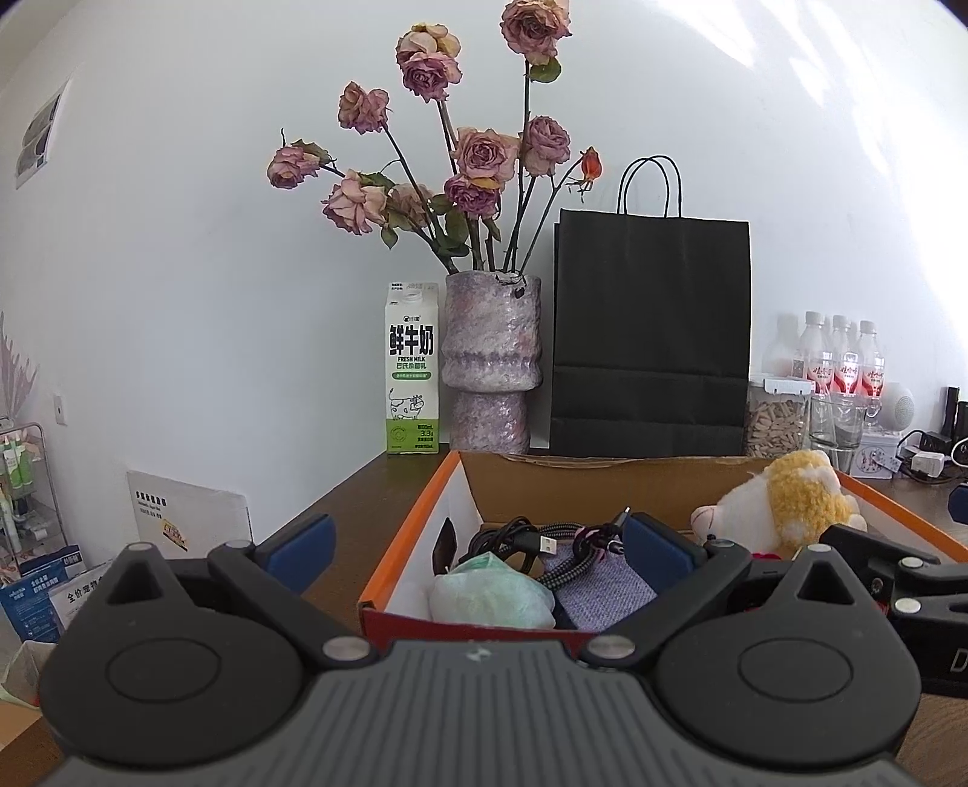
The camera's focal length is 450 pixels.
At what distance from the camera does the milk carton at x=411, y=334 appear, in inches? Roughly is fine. 23 in
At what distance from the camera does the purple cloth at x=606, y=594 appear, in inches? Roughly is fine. 9 in
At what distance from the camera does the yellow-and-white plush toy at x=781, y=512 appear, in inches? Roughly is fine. 10 in
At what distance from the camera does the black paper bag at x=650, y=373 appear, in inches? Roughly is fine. 21 in
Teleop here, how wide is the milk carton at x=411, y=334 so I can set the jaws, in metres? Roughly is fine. 0.07 m
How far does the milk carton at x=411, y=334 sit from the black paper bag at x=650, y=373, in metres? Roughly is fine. 0.31 m
